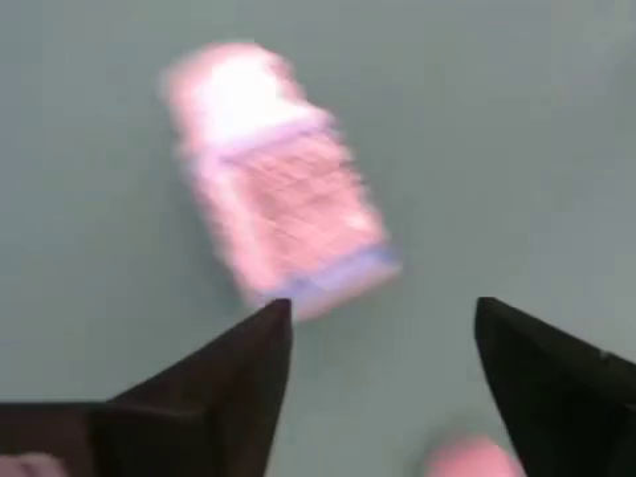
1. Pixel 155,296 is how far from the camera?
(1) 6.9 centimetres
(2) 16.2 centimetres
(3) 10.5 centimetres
2
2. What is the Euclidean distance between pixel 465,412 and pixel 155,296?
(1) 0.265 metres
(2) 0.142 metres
2
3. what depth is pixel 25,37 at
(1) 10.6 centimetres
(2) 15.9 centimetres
2
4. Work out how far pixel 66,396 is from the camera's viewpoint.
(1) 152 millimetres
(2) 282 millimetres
1
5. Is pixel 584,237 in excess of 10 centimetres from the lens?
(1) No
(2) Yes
2
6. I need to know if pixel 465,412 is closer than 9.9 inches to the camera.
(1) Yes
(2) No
1
